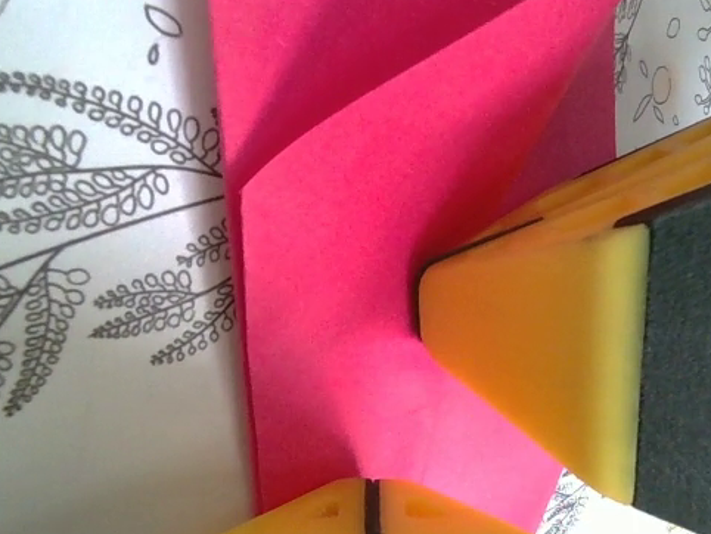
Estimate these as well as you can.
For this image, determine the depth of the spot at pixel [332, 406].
About 0.087m.
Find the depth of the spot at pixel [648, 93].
About 0.135m.
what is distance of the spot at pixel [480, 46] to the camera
About 0.095m.
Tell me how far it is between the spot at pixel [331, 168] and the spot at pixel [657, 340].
About 0.047m.
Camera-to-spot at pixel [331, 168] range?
About 0.081m.
